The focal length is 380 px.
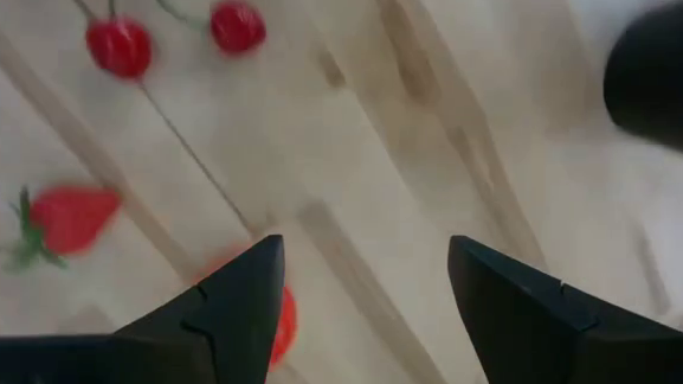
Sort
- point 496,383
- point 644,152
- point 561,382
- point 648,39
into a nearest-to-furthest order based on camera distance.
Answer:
point 561,382 < point 496,383 < point 648,39 < point 644,152

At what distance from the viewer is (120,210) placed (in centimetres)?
19.6

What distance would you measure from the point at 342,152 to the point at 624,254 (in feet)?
0.761

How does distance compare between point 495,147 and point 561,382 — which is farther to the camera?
point 495,147

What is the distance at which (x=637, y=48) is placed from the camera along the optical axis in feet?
0.702

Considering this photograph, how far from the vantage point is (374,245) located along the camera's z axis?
0.792ft

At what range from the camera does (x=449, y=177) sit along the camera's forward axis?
9.46 inches

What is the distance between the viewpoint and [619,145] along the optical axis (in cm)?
25.9

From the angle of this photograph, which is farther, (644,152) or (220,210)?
(644,152)

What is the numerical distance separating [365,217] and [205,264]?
0.314 feet

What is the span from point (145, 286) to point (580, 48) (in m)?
0.291

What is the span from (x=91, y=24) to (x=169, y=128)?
5.6 cm

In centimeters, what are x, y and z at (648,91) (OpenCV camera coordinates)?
(16.5, -5.4, 20.5)

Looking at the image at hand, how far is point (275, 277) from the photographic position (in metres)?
0.092

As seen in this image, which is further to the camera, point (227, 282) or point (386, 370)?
point (386, 370)

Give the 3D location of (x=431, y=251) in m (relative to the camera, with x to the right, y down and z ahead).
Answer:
(0.059, 0.039, 0.252)

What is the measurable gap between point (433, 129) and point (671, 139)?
125 millimetres

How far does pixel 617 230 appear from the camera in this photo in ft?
0.917

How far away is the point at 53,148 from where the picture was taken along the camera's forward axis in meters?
0.183

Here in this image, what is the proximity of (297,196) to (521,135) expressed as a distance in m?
0.146

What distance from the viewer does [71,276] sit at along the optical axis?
0.654 feet

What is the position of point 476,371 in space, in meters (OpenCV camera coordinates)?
(0.101, 0.134, 0.288)

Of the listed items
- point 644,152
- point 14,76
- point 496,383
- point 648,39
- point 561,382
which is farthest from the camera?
point 644,152
